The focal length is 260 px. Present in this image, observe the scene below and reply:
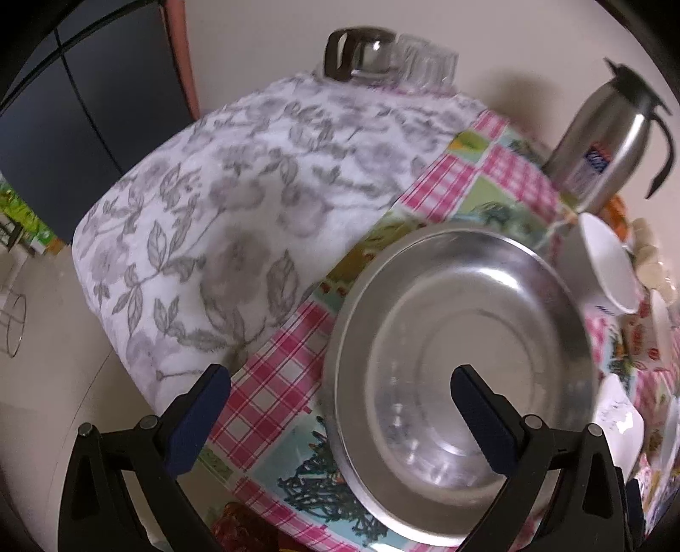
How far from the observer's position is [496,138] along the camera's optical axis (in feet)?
1.01

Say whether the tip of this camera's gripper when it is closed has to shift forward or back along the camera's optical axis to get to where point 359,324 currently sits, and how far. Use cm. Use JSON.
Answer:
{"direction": "forward", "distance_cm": 2.6}

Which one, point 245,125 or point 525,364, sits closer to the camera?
point 525,364

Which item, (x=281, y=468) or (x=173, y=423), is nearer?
(x=173, y=423)

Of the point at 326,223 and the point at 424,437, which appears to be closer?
the point at 424,437

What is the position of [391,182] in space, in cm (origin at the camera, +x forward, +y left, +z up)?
(24.0, -5.3, 10.9)

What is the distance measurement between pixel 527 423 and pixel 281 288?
0.17 meters

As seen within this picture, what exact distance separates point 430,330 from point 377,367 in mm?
48

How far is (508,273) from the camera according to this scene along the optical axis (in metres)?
0.19

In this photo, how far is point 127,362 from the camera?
6.26 inches

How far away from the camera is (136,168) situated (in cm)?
25.6

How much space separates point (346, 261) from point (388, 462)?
14.9cm

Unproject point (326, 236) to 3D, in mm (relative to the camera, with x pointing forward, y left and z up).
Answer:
(210, 10, 46)

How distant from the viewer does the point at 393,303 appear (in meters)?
0.18

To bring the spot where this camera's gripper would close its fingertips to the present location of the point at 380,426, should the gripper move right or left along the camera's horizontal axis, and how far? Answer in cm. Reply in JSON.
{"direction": "right", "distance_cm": 2.7}

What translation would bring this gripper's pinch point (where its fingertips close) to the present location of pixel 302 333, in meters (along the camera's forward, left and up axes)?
(0.047, 0.025, 0.006)

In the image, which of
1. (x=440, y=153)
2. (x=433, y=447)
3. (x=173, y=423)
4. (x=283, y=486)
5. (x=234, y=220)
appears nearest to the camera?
(x=173, y=423)

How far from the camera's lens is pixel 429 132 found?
289mm

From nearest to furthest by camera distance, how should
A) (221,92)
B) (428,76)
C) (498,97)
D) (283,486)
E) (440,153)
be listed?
1. (283,486)
2. (440,153)
3. (428,76)
4. (498,97)
5. (221,92)

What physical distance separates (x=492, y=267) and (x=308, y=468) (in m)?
0.21

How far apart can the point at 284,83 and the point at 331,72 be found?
0.10m

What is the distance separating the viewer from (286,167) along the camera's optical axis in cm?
24.6

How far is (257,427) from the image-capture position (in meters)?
0.14

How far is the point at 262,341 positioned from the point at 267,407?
47 millimetres

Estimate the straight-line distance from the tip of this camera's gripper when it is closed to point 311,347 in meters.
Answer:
0.05

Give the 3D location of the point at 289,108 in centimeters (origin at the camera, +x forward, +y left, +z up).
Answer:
(30.4, 7.2, 26.4)

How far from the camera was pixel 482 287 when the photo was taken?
0.20m
